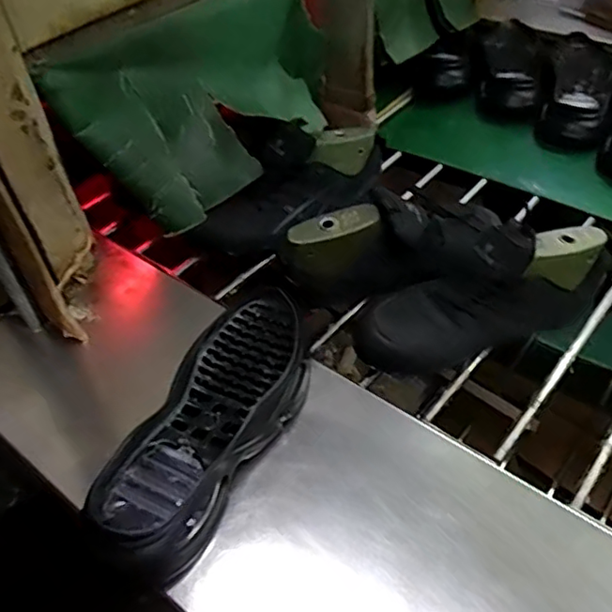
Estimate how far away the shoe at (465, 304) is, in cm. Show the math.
Edge pixels: (356, 351), (608, 259)
True size across the view ≈ 26.0 cm
Apparent size = √((608 - 356)² + (351 - 259)²) = 268 px
Focal length ≈ 600 px
Distance from the camera = focal length · true size / apparent size = 600 · 26.0 / 268 = 58.2 cm
